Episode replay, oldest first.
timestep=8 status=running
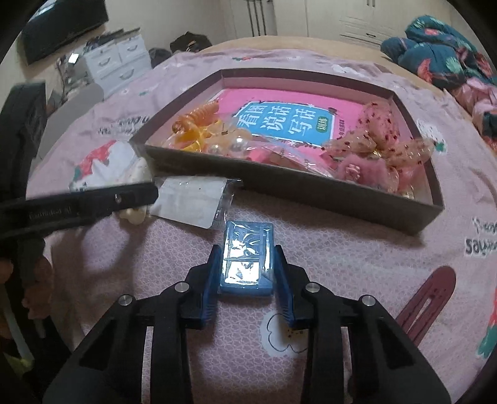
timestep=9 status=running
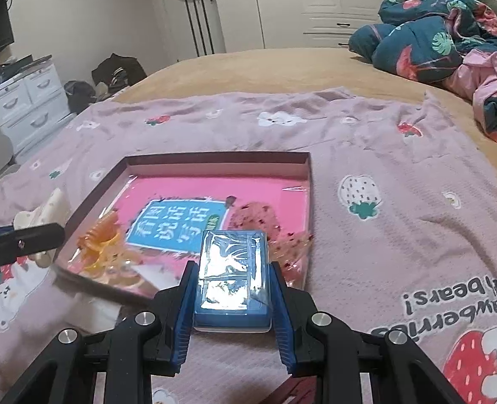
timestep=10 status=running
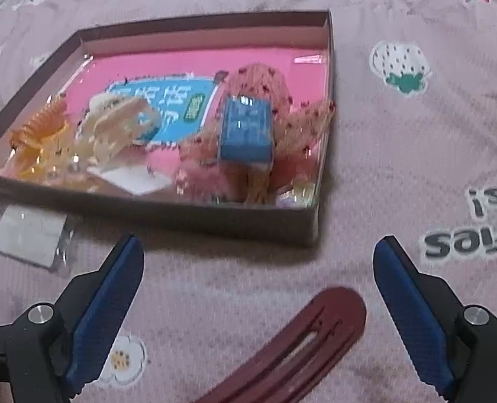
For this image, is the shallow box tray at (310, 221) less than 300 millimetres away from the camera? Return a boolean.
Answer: True
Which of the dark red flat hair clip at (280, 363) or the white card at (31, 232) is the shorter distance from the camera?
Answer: The dark red flat hair clip.
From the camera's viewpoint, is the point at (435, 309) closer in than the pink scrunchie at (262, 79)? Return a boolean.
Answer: True
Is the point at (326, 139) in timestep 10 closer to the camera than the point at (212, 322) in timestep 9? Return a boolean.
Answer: False
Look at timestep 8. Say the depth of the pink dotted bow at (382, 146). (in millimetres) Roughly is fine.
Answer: Roughly 139 millimetres.
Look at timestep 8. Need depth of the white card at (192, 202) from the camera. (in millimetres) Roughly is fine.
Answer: Roughly 140 millimetres.
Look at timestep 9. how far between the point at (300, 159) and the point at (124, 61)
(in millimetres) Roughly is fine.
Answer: Roughly 2355 millimetres.
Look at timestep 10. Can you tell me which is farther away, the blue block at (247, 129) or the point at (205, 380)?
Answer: The blue block at (247, 129).
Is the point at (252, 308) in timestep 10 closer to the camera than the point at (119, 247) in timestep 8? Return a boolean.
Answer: False
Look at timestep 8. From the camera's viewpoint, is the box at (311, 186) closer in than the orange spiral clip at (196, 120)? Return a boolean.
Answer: True
